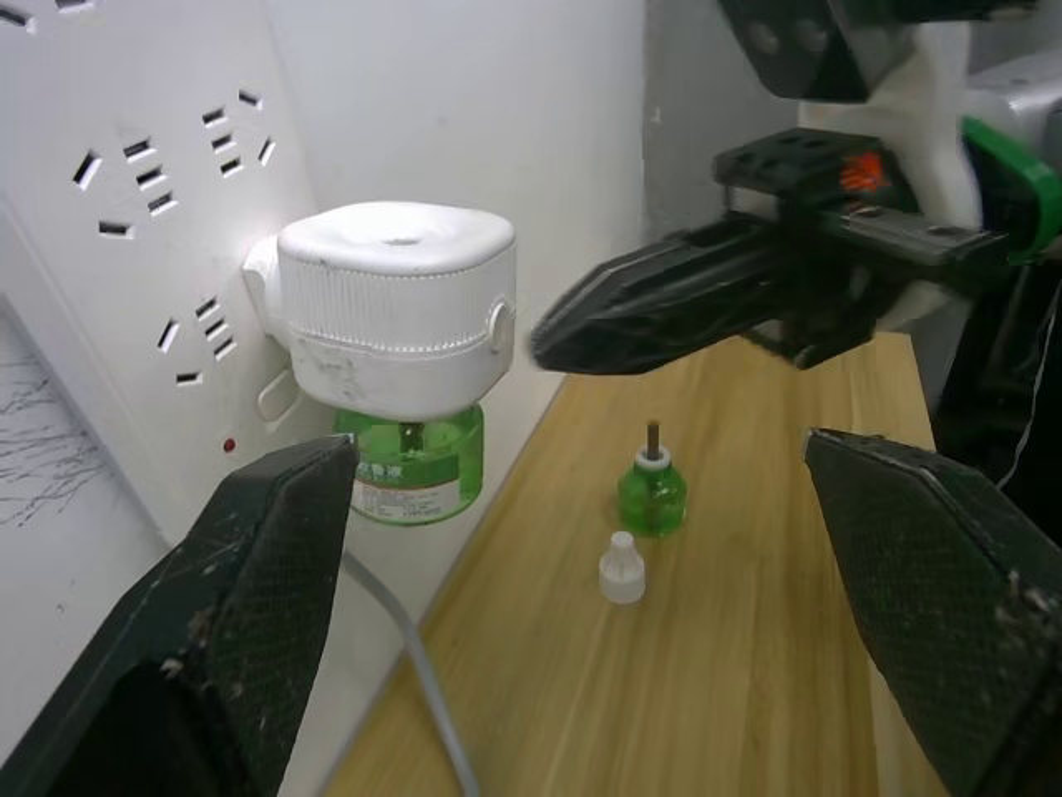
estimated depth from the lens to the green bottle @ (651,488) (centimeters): 38
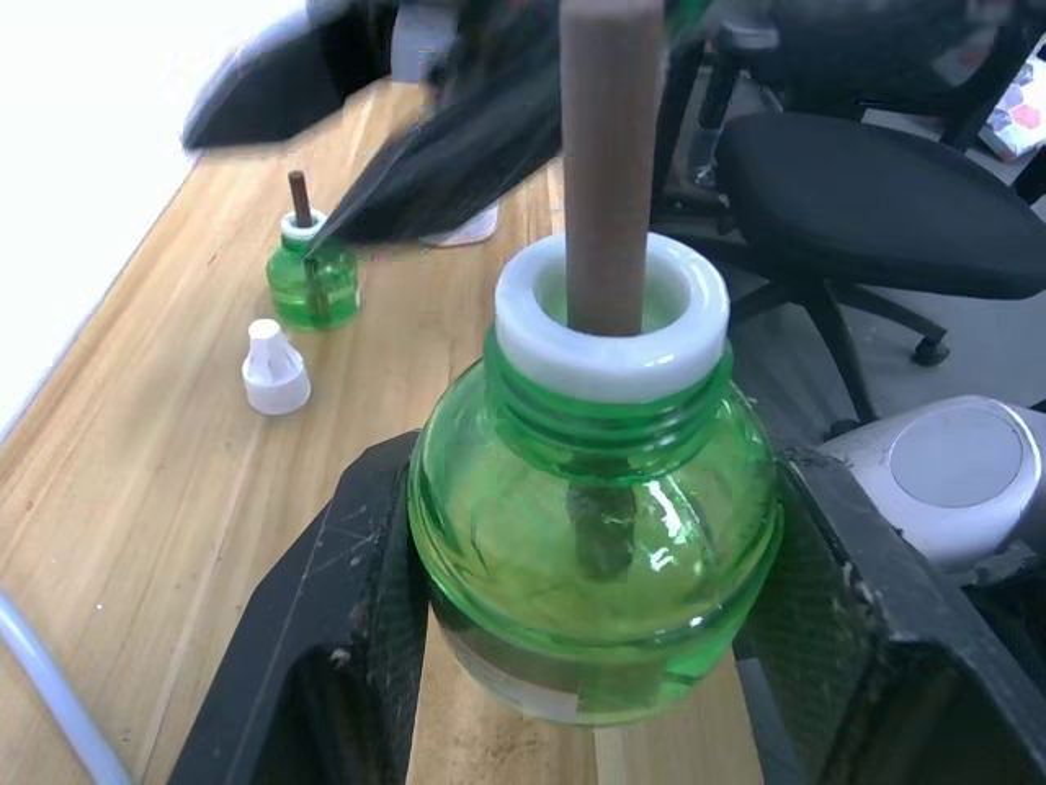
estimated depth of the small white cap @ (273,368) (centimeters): 27
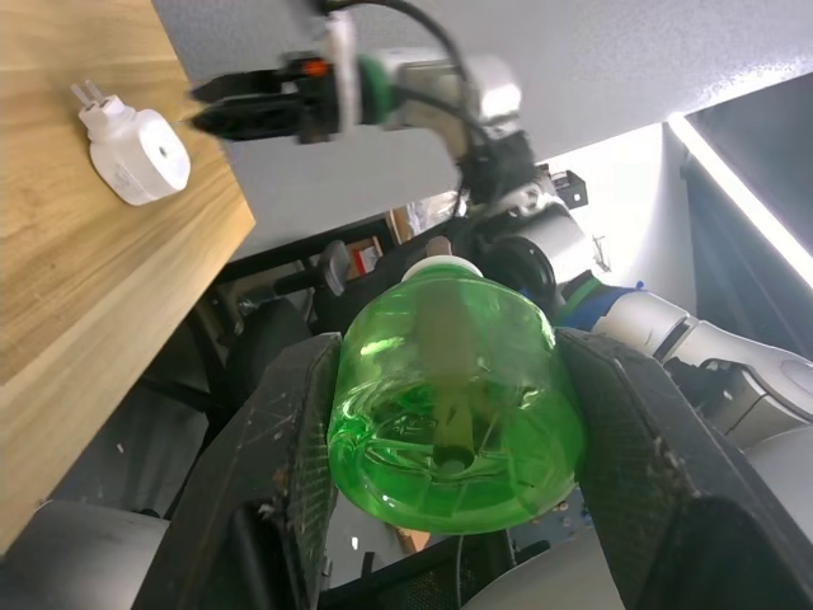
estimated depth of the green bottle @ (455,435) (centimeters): 8
